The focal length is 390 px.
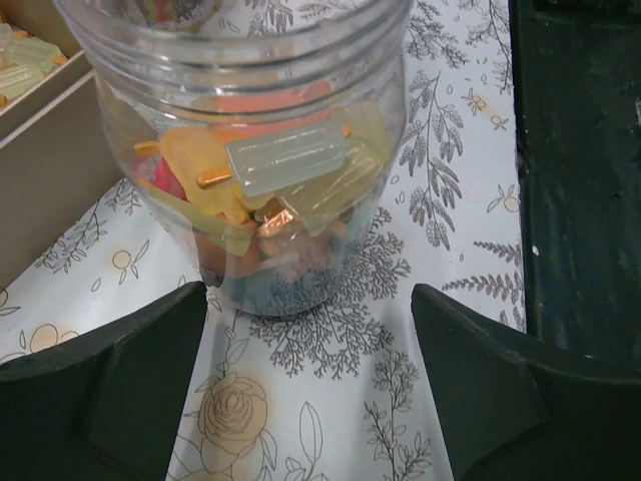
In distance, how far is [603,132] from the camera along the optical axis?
0.213 meters

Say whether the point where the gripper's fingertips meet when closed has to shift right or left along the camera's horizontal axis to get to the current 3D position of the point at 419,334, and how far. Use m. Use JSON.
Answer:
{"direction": "right", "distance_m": 0.040}

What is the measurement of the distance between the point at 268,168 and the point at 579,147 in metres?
0.204

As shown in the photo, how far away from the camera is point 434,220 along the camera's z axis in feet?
0.607

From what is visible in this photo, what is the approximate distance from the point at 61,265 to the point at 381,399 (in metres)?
0.147

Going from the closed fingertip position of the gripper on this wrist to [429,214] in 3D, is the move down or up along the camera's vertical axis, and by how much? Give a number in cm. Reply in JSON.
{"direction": "up", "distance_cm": 3.2}

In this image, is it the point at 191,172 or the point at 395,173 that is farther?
the point at 395,173

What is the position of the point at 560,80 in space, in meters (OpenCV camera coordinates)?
(0.147, -0.097, 0.230)

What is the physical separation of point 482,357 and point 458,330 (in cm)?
1.4

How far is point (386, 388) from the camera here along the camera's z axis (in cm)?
15.5

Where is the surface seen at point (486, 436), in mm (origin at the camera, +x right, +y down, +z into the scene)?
(39, 43, 87)

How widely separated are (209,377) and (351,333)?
0.059 metres

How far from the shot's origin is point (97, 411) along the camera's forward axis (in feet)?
0.247

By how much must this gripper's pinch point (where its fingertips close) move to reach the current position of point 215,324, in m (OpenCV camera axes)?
(-0.039, 0.015, 0.013)

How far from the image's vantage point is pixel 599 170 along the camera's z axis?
20.3 centimetres

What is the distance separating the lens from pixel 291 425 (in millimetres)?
148

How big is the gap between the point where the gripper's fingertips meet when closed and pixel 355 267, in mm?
33

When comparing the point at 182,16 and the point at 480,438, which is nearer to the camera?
the point at 480,438

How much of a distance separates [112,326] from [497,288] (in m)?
0.151

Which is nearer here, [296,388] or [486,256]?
[296,388]

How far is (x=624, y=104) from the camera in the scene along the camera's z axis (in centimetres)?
22.1

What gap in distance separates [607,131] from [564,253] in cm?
8.4

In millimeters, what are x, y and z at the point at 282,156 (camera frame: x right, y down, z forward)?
(-6, -18, 80)

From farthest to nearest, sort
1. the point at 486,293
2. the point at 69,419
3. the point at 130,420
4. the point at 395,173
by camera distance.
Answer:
the point at 395,173 → the point at 486,293 → the point at 130,420 → the point at 69,419

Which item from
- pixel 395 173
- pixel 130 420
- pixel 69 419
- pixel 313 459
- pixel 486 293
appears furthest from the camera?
pixel 395 173

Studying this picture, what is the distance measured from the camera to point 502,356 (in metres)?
0.080

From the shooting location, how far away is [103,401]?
0.077m
